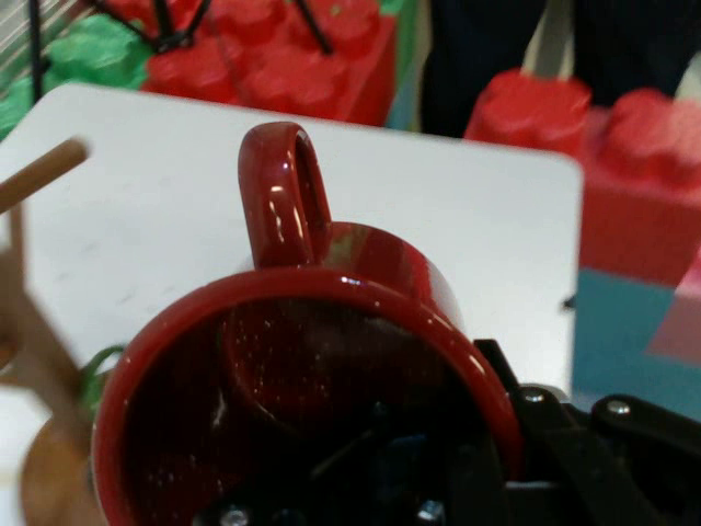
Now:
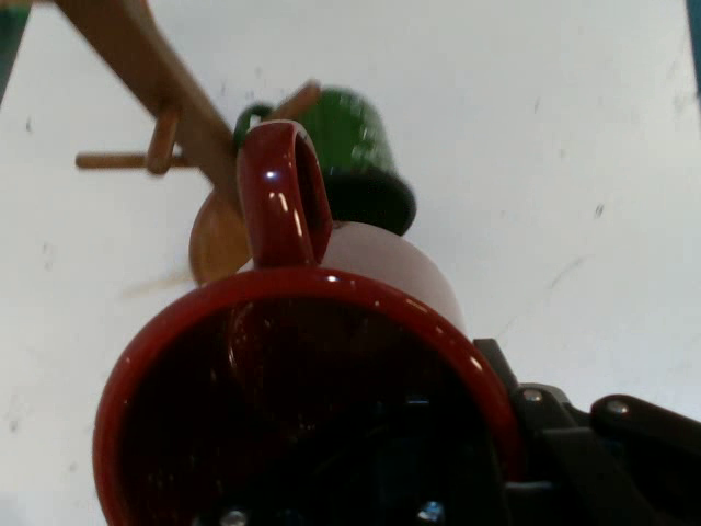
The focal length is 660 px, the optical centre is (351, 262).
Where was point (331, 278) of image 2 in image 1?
moved
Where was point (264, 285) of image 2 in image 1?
moved
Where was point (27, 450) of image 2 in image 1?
out of view
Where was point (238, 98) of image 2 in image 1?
[138, 314]
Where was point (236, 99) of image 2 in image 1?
[135, 314]
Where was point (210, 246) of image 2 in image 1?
[40, 463]
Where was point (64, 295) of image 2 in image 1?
out of view
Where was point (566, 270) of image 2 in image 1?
out of view
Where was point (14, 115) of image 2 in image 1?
out of view
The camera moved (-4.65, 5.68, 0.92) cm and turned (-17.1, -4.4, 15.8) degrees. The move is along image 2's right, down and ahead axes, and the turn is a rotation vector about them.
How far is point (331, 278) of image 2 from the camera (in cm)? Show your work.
In image 1: it moved, so can't triangulate
Depth ≈ 12.6 cm
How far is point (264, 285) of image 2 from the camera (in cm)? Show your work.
In image 1: it moved, so can't triangulate
Depth ≈ 12.6 cm
